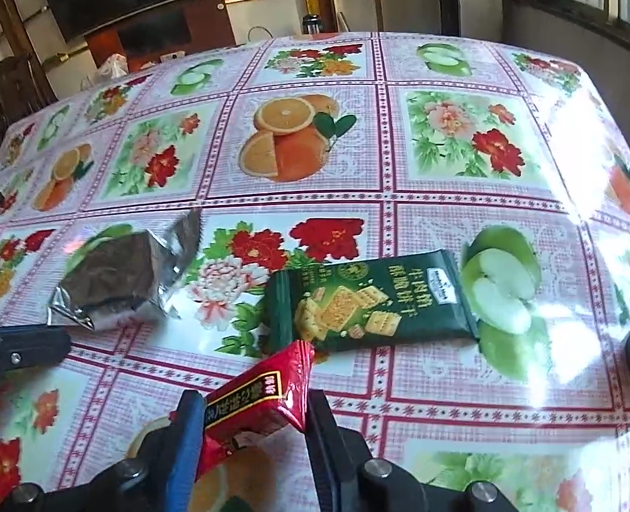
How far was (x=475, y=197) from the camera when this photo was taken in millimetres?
195

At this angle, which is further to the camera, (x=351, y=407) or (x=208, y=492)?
(x=351, y=407)

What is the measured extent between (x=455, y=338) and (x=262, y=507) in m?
0.10

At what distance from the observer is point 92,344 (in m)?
0.16

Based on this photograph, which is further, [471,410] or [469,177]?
[469,177]

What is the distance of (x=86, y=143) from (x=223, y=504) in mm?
367

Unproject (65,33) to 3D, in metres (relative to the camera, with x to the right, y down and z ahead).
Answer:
(-1.598, -1.659, 1.724)

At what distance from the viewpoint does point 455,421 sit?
0.12 meters

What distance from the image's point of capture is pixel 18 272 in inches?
8.37

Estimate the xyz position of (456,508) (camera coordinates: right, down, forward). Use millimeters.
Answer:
(34, 53, 61)

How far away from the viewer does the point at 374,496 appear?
66 mm

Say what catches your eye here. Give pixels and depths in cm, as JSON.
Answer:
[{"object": "red packet", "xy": [258, 409], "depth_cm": 9.6}]

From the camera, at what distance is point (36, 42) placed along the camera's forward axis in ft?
5.83

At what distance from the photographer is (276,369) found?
0.11 metres

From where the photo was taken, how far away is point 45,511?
45 mm

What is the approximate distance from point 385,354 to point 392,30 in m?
2.06

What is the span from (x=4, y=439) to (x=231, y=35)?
2.36 m

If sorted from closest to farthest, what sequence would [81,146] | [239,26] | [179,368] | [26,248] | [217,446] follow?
[217,446]
[179,368]
[26,248]
[81,146]
[239,26]
